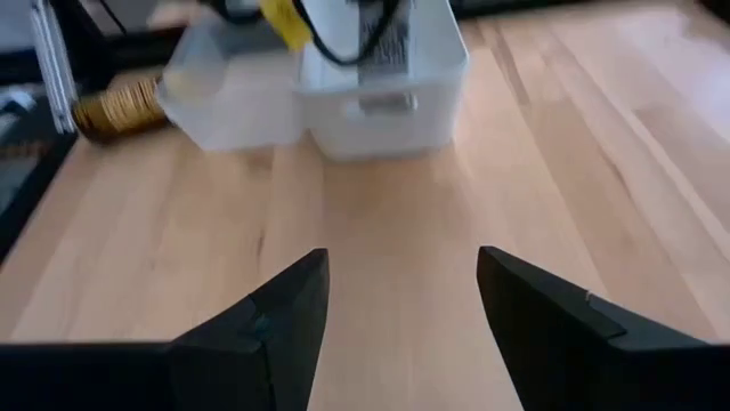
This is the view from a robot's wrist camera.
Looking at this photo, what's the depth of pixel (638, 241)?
Depth: 25.5 centimeters.

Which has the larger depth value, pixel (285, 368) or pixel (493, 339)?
That's pixel (493, 339).

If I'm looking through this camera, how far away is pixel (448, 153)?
Looks like 32.6 centimeters.

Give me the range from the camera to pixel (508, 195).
Depth: 29.2 centimeters.

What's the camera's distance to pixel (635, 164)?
Looks like 29.4 centimeters.

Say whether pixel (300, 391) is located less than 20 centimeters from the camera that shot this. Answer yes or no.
Yes.

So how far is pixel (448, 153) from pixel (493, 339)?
Roughly 16.2 centimeters.

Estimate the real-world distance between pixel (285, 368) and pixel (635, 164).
Close to 33.1 centimeters.

